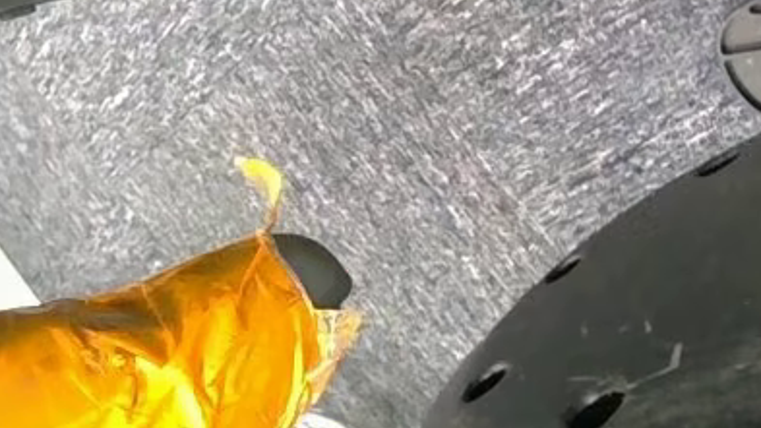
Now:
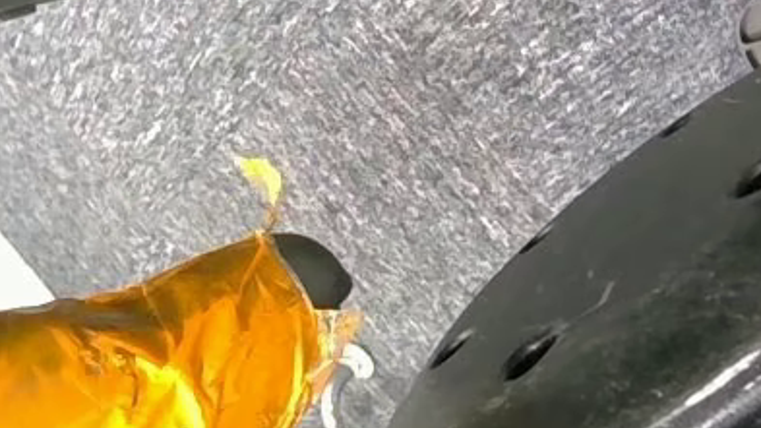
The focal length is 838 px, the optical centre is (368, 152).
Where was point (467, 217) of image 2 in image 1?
[434, 205]
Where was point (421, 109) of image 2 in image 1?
[396, 94]
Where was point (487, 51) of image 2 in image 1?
[467, 41]
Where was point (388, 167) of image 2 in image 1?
[358, 150]
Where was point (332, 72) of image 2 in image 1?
[309, 50]
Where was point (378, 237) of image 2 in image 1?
[343, 218]
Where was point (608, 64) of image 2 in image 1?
[588, 64]
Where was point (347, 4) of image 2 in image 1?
out of view
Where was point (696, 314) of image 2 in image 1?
out of view
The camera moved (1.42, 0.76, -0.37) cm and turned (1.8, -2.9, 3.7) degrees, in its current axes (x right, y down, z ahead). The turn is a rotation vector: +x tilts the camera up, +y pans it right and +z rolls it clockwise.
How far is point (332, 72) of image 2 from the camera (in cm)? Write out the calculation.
Match in image 1: (309, 50)
Lens distortion: small
With the camera's turn undone = (309, 50) rotated by (-1.8, 2.9, -3.7) degrees = (346, 79)
Shift in x = 346 - 332 = 14 px
Pixels from centre = 346 - 368 = -22 px
Depth = (focal length * move right - pixels from centre * move ahead) / shift = (838 * 1.42 - (-22) * (-0.37)) / 14 = (1189.96 - 8.14) / 14 = 1181.82 / 14 = 84.4 cm
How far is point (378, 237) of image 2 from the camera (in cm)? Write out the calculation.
Match in image 1: (343, 218)
Lens distortion: small
With the camera's turn undone = (343, 218) rotated by (-1.8, 2.9, -3.7) degrees = (391, 245)
Shift in x = 391 - 378 = 13 px
Pixels from centre = 391 - 368 = 23 px
Depth = (focal length * move right - pixels from centre * move ahead) / shift = (838 * 1.42 - 23 * (-0.37)) / 13 = (1189.96 - (-8.51)) / 13 = 1198.47 / 13 = 92.2 cm
